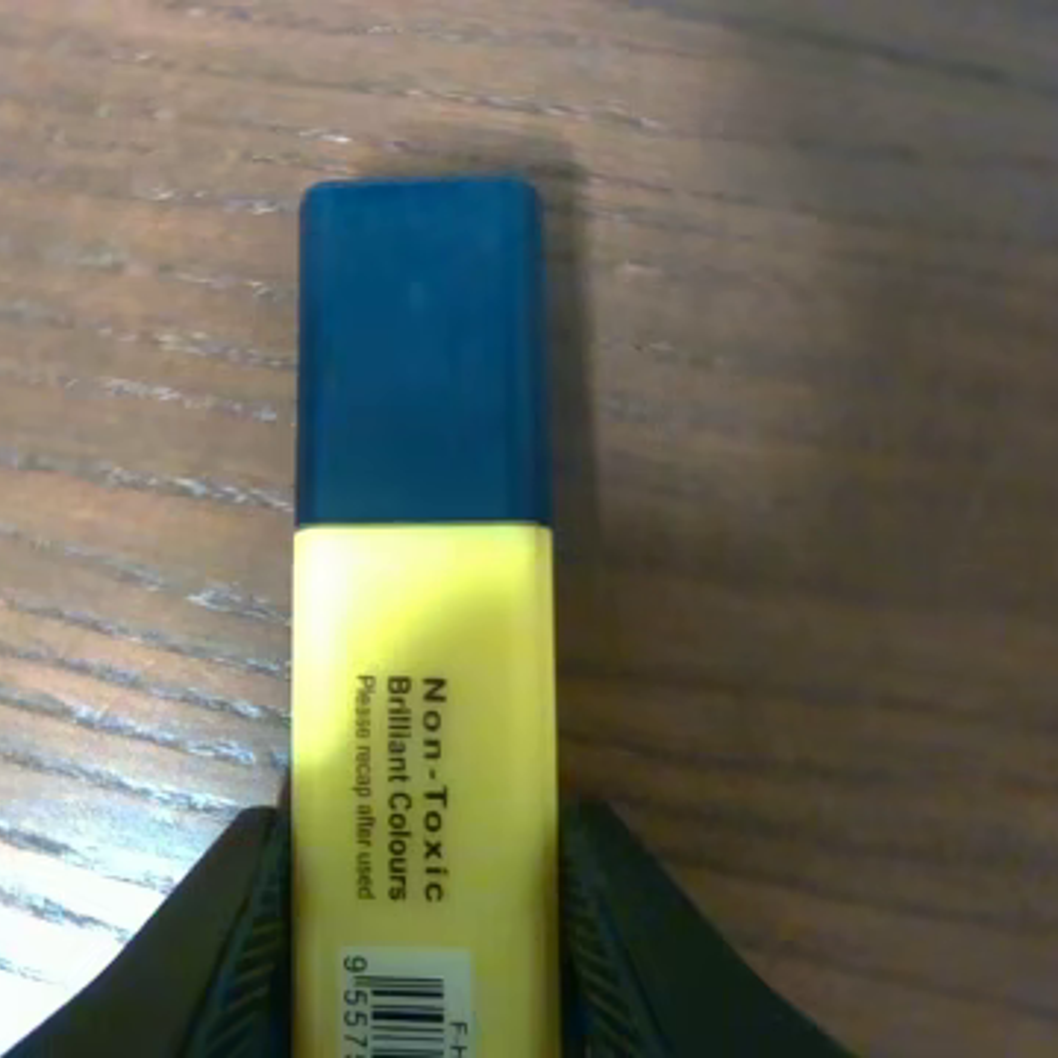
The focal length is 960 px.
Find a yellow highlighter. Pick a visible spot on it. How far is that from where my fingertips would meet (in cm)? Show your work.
Where the fingertips would meet: pixel (429, 874), depth ≈ 9.5 cm
Yellow highlighter: pixel (424, 733), depth ≈ 8.3 cm
Forward = object depth − fingertip depth = 8.3 − 9.5 = -1.2 cm
Right of the fingertips ≈ 0.0 cm
Down from the fingertips ≈ -1.7 cm
Straight-line distance = √(forward² + right² + down²) = √((-1.2)² + 0.0² + (-1.7)²) = 2.1 cm
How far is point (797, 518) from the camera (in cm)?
10.3
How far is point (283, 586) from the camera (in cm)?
10.5
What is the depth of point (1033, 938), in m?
0.097
